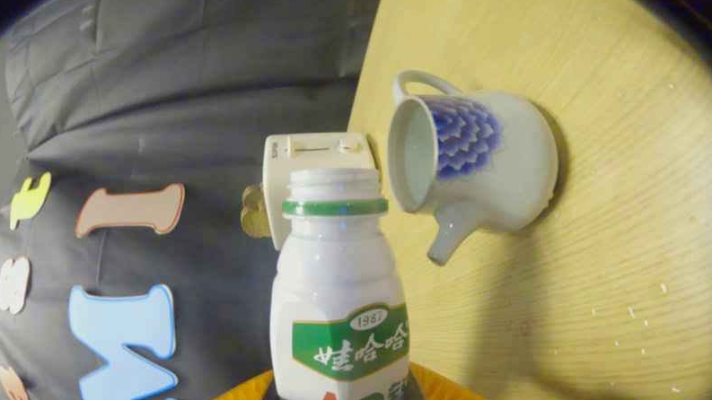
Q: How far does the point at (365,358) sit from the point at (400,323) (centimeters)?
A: 1.9 cm
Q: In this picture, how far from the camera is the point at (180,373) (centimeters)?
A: 33.4 cm
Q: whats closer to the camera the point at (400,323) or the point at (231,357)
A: the point at (400,323)
